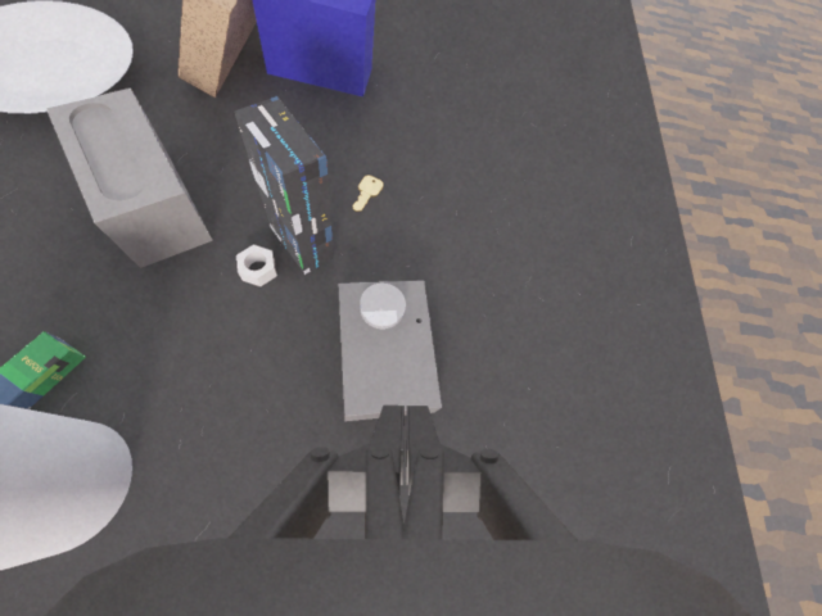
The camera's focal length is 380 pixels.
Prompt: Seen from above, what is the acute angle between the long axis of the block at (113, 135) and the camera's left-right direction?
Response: 58°

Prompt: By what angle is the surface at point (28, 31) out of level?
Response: 28°

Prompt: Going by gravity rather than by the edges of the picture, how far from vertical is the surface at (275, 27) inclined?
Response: 0°

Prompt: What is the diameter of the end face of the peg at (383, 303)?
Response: 32 mm

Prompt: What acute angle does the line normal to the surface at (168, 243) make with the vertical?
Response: 90°

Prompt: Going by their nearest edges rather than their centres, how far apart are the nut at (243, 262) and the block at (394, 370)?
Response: 53 mm

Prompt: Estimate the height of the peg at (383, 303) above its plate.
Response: 9 mm

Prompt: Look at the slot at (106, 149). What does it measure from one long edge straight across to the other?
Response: 27 mm

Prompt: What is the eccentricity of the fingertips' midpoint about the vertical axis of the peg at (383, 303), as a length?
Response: 94 mm

